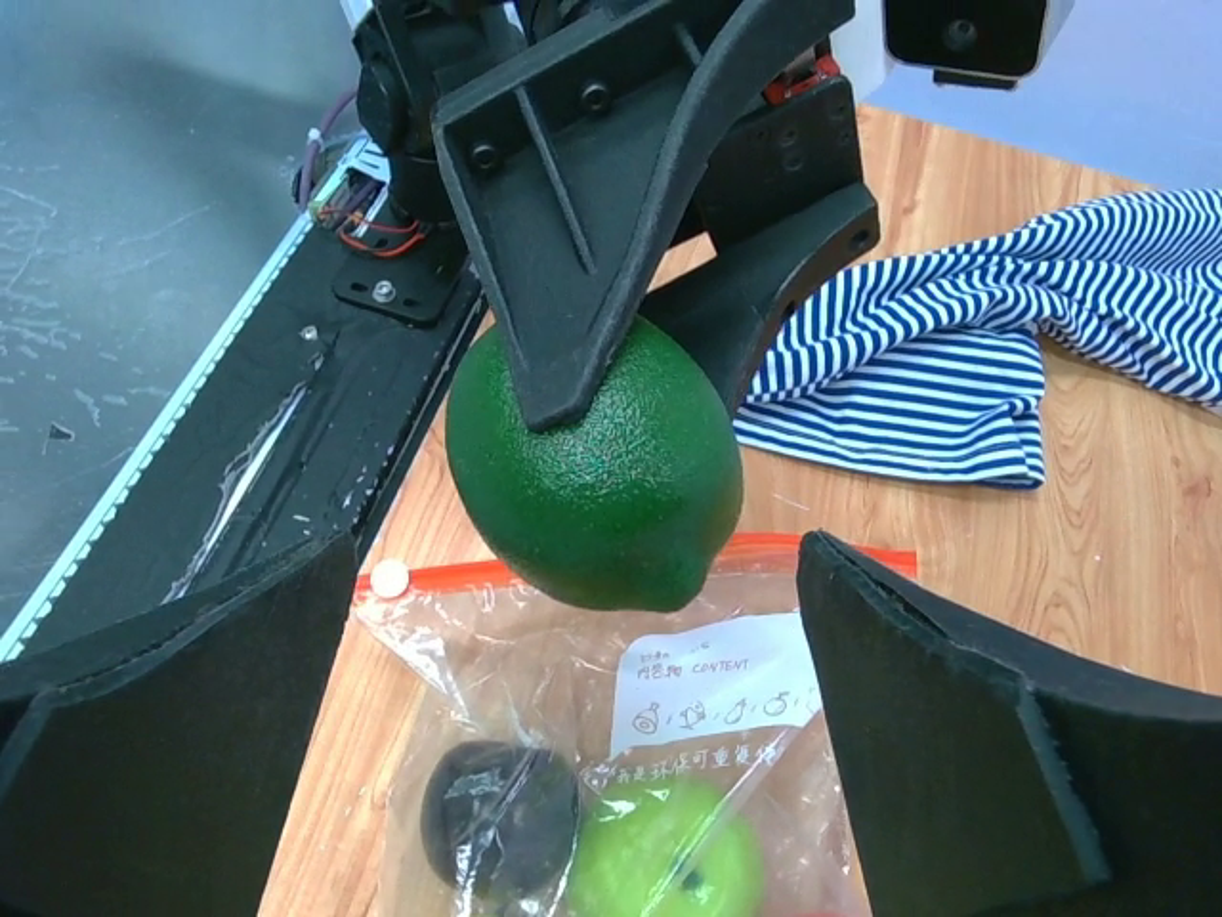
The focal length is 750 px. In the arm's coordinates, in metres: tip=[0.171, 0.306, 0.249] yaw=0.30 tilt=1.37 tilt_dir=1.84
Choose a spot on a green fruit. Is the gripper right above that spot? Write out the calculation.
Green fruit: pixel (613, 511)
Spot straight below the gripper: (568, 567)
Error right in the picture ~ 0.009 m
Error up in the picture ~ 0.008 m
Picture right, in the arm's axes = (cos(yaw), sin(yaw)) = (cos(0.30), sin(0.30)) = (0.955, 0.296)
Picture up, in the arm's axes = (-sin(yaw), cos(yaw)) = (-0.296, 0.955)
Move = error right * picture right + error up * picture up = 0.009 * (0.955, 0.296) + 0.008 * (-0.296, 0.955) = (0.006, 0.010) m
Target = tip + move = (0.171, 0.306) + (0.006, 0.010) = (0.177, 0.316) m
Distance to move = sqrt(0.006**2 + 0.010**2) = 0.012 m
Lined up (within 0.02 m)? 0.012 < 0.02, so yes
